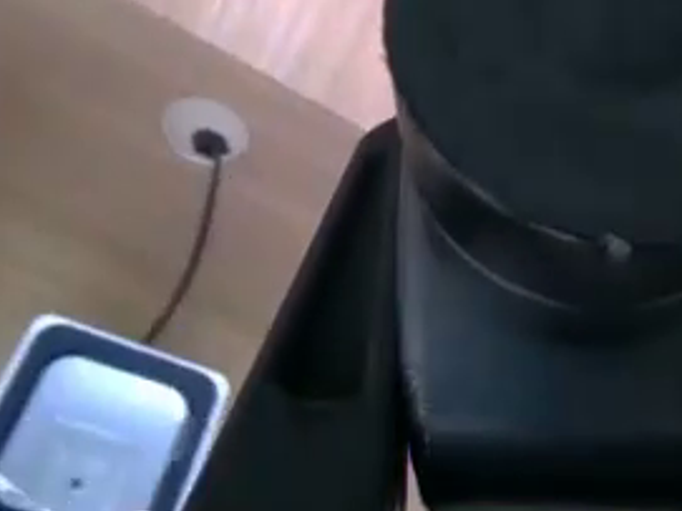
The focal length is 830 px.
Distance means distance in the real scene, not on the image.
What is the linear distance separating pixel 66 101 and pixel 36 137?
3.6 cm

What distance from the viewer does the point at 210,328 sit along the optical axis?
49.6 centimetres

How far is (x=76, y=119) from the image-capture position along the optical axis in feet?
1.797

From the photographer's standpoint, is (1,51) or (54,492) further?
(1,51)

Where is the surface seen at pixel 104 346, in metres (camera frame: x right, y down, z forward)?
(-0.107, 0.040, 0.399)

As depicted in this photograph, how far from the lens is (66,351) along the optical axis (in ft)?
1.289

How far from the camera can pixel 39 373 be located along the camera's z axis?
385 millimetres

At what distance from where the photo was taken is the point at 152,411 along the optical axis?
1.293 feet

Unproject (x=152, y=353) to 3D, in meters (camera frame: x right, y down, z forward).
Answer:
(-0.087, 0.045, 0.405)

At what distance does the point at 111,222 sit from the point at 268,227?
97mm

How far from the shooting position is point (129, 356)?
0.401 m

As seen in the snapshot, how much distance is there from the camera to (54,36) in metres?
0.582

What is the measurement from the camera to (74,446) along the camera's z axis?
0.377 m

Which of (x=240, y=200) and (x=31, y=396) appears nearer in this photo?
(x=31, y=396)

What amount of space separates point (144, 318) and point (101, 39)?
0.229 metres

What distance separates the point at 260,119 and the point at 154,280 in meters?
0.165
